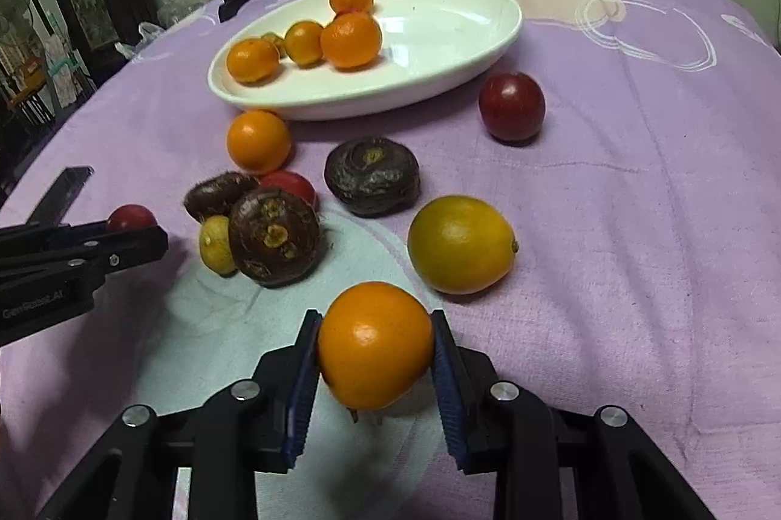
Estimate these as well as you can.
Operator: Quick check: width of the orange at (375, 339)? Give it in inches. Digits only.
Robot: 1.3
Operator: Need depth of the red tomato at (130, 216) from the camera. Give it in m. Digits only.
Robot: 0.165
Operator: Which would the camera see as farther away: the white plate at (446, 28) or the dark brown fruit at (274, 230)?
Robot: white plate
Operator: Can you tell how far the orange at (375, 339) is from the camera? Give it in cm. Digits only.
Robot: 9.6
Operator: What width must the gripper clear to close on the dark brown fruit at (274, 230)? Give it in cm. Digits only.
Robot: 4.1
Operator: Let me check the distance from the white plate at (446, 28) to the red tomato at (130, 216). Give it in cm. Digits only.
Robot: 27.8
